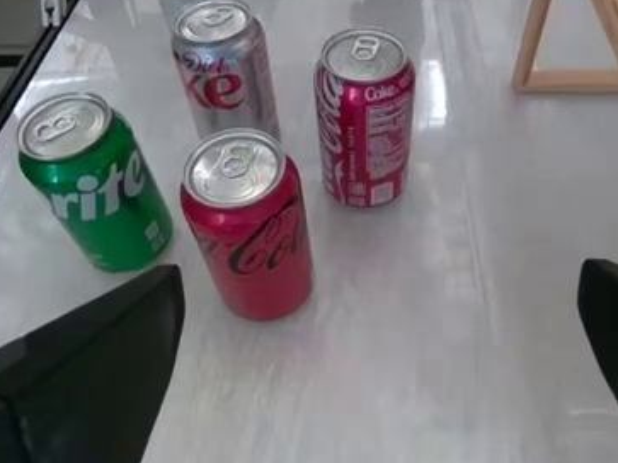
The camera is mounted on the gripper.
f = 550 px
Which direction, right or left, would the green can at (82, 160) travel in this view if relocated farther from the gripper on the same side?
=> Left
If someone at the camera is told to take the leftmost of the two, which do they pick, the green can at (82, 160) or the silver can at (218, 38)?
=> The green can
